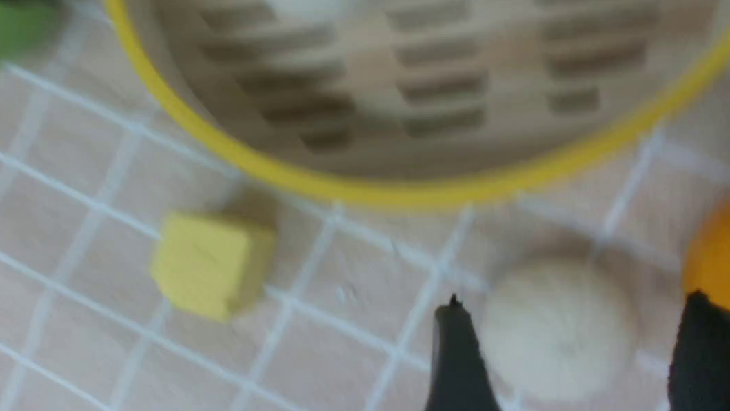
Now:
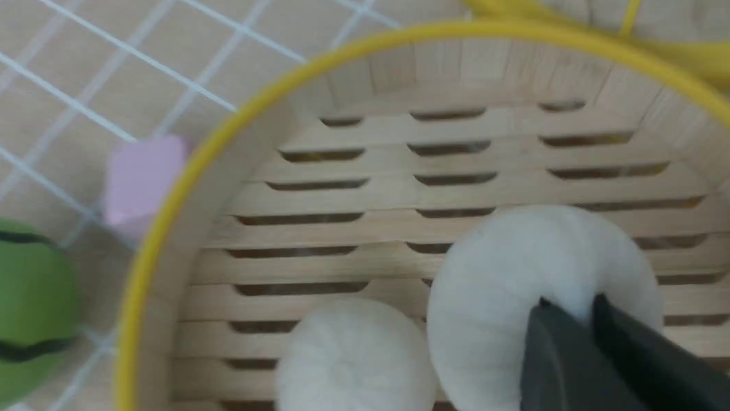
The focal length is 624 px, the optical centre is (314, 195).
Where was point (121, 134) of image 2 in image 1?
out of view
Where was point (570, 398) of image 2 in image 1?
on the gripper
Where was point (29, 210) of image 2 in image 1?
out of view
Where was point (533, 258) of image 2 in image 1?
out of view
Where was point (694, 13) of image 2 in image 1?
out of view
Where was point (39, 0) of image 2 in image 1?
out of view
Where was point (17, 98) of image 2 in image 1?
out of view
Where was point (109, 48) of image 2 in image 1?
out of view
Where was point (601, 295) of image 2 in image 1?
on the gripper
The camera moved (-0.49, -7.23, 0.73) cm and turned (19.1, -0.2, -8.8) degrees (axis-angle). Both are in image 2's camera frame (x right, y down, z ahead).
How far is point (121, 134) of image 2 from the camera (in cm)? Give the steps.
Match in image 1: out of view, so can't triangulate
Estimated depth ≈ 30.5 cm
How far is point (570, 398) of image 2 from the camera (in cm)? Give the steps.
Match in image 1: it moves with the camera, so can't triangulate
Estimated depth ≈ 8.2 cm
